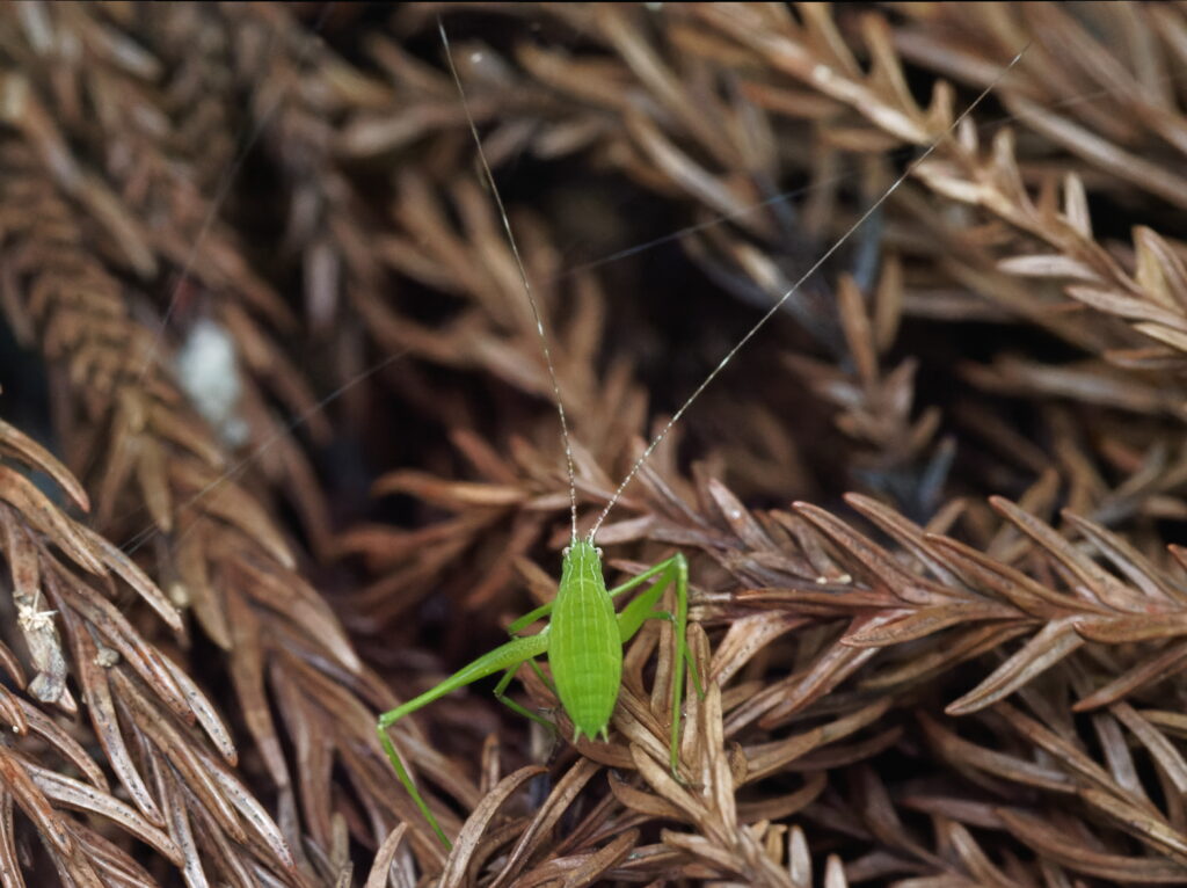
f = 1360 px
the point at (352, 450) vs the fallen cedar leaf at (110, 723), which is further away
point at (352, 450)
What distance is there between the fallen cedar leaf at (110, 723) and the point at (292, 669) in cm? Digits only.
1.4
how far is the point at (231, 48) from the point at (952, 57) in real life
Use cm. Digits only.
6.0
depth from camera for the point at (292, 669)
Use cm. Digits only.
9.3
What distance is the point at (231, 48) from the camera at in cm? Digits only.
11.7
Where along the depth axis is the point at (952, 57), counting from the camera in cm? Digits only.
10.9
